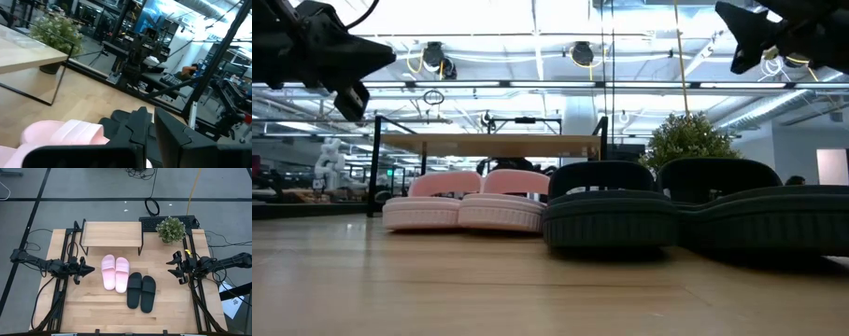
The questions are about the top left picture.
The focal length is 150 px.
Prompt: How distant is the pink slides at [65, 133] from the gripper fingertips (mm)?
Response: That's about 213 mm.

